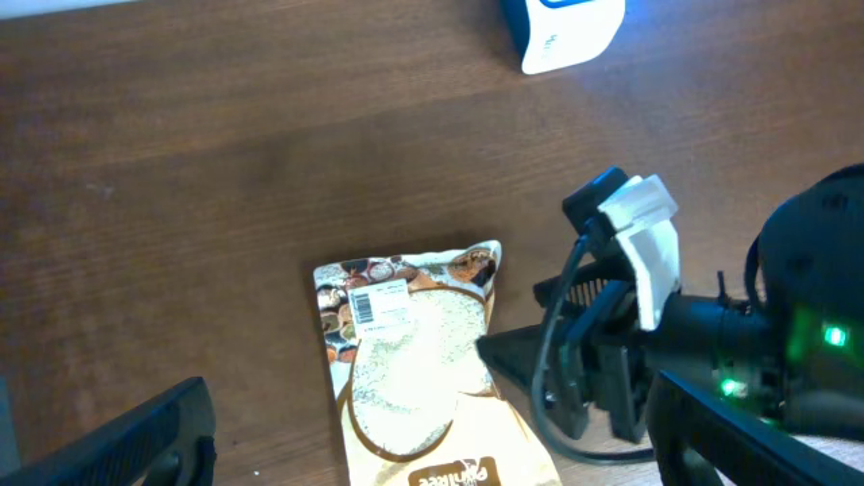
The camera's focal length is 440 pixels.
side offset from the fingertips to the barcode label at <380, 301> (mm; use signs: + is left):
44
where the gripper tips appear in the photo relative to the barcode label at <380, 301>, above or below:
below
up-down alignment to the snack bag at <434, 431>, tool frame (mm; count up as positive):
-209
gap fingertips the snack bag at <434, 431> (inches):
11
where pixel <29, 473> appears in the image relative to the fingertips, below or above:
below
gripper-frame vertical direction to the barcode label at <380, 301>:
down
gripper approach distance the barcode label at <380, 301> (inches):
9
